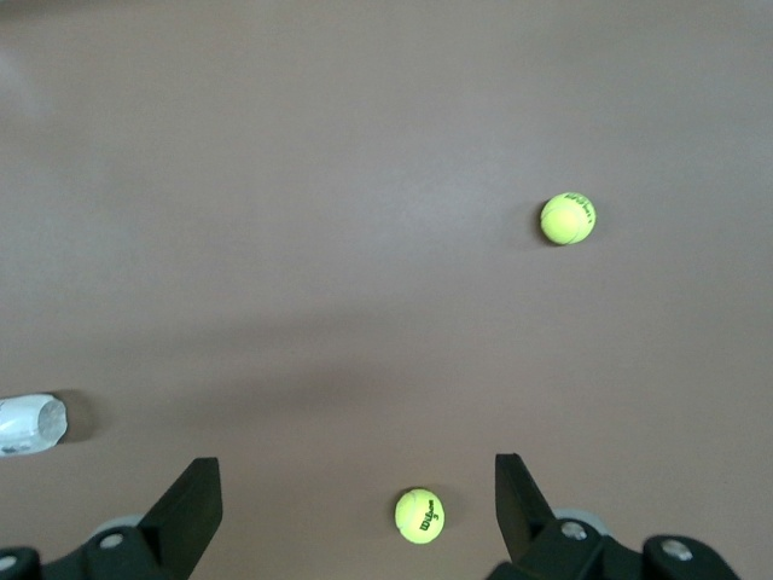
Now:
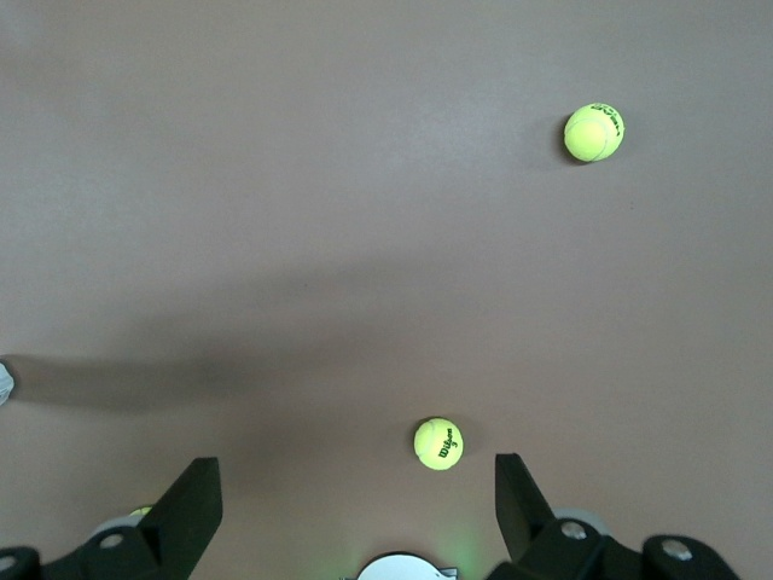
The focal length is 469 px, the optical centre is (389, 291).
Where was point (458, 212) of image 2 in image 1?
[442, 286]
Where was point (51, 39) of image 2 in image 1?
[63, 113]
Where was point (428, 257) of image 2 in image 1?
[413, 329]
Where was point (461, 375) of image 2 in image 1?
[443, 444]
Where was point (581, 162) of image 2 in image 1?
[557, 244]
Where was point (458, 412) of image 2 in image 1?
[439, 483]
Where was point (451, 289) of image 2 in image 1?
[434, 359]
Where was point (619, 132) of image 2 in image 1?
[590, 219]
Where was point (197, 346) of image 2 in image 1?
[179, 410]
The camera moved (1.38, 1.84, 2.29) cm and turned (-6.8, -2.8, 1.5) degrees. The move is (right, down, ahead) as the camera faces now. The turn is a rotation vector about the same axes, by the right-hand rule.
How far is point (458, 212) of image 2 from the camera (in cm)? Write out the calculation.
In image 1: (442, 286)
Lens distortion: small
With the camera's turn undone = (442, 286) rotated by (6.8, 2.8, -1.5) degrees = (465, 228)
Disparity in y = 228 − 212 = 16 px
Pixels from centre = 228 − 291 = -63 px
Depth = (focal length × move down − pixels from centre × move ahead) ÷ disparity = (469 × 1.84 − (-63) × 2.29) ÷ 16 = (862.96 − (-144.27)) ÷ 16 = 1007.23 ÷ 16 = 63.0 cm
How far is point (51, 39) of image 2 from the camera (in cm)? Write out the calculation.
In image 1: (63, 113)
Lens distortion: small
With the camera's turn undone = (63, 113) rotated by (6.8, 2.8, -1.5) degrees = (75, 62)
Disparity in x = 75 − 51 = 24 px
Pixels from centre = 75 − 389 = -314 px
Depth = (focal length × move right − pixels from centre × move ahead) ÷ disparity = (469 × 1.38 − (-314) × 2.29) ÷ 24 = (647.22 − (-719.06)) ÷ 24 = 1366.28 ÷ 24 = 56.9 cm
